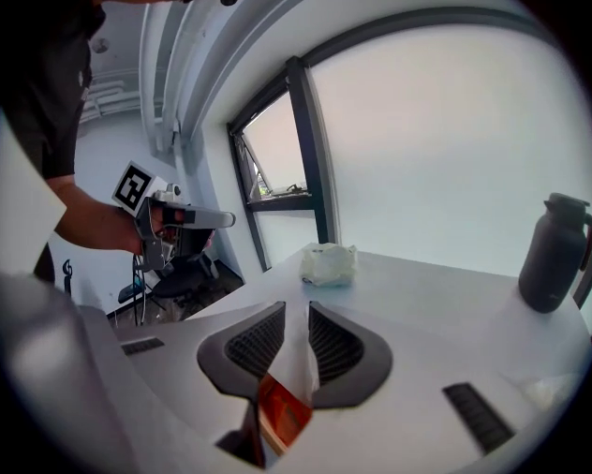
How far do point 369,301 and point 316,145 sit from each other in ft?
2.370

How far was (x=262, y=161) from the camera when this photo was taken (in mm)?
1252

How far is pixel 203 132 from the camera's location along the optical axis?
97.4 centimetres

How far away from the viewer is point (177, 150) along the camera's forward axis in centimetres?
125.1

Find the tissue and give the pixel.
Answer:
(299,357)

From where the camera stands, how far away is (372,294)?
272 millimetres

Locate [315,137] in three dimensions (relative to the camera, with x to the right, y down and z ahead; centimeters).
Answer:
(9.8, -51.5, 64.1)

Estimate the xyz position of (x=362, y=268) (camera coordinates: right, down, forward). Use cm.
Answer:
(18.0, 8.6, 36.2)

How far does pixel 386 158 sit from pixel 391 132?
4.75 inches

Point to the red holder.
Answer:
(281, 416)

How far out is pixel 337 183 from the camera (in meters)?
0.750

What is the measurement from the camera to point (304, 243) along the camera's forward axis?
43.47 inches

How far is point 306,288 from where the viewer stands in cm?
34.0

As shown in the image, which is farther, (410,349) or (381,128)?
(381,128)

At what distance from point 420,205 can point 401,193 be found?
10.1 centimetres

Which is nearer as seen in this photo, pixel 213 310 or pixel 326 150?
pixel 213 310

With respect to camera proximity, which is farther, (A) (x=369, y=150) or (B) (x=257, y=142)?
(B) (x=257, y=142)

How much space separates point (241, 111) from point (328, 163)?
96.3 cm

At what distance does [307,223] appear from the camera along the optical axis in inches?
39.42
